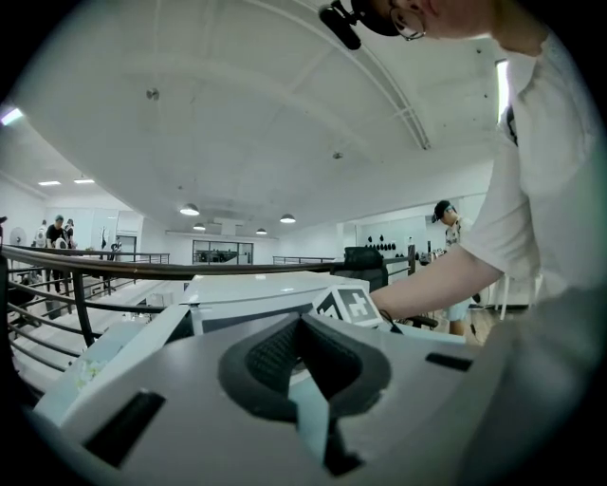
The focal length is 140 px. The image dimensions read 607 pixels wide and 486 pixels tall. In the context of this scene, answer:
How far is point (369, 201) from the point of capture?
11.769ft

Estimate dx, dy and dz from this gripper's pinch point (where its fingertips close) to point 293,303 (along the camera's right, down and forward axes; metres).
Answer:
(-0.027, 0.062, 0.150)

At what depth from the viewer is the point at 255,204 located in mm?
5493

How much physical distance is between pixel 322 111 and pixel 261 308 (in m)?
3.049

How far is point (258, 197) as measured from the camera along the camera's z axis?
5.050m

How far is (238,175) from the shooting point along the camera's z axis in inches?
145.20

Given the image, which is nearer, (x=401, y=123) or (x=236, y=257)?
(x=401, y=123)

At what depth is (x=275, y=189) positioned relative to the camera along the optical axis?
4.689m

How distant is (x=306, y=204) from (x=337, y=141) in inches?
111.53

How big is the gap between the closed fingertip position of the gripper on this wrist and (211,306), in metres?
0.168

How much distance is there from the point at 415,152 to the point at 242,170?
14.571ft

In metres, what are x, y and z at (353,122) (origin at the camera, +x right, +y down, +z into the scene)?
(0.968, -2.328, 2.214)

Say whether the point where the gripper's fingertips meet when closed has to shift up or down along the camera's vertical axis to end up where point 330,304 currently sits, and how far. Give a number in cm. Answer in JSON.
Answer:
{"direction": "down", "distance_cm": 3.4}

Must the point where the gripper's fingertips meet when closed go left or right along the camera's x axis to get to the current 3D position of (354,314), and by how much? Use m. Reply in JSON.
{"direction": "right", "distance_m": 0.057}

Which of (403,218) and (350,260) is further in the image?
(403,218)

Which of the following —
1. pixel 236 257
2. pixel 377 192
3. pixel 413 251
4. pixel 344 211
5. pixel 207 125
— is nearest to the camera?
pixel 207 125

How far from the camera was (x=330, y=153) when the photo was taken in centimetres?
316.7

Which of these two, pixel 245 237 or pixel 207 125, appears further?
pixel 245 237

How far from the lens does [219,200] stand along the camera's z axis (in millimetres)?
4741

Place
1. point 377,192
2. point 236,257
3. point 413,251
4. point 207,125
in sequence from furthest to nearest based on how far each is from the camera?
point 236,257
point 377,192
point 413,251
point 207,125

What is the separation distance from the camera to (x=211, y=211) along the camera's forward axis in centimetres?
523.3

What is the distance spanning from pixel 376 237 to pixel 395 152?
118.97 inches

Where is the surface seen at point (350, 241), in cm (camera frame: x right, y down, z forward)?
(177.2, -4.6, 523.1)

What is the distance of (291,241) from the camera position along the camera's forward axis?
5915 mm

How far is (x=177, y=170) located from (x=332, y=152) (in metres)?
4.055

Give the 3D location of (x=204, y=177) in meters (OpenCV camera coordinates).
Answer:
(-2.842, -1.866, 3.431)

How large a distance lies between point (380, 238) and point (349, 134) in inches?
146.41
